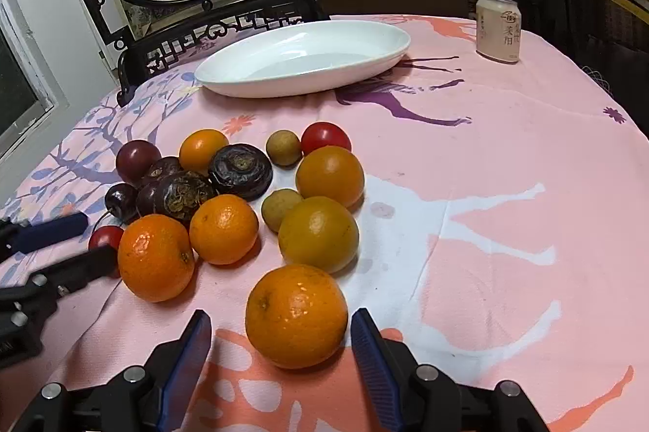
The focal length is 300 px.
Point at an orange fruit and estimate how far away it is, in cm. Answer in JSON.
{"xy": [297, 309], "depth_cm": 10.1}
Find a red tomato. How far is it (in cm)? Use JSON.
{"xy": [322, 133], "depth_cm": 18.2}
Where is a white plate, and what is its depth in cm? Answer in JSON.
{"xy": [303, 59], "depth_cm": 33.3}
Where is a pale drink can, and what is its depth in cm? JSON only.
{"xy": [498, 41], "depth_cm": 24.0}
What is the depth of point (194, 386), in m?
0.091
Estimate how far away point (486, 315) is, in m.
0.108
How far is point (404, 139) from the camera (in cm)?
19.6
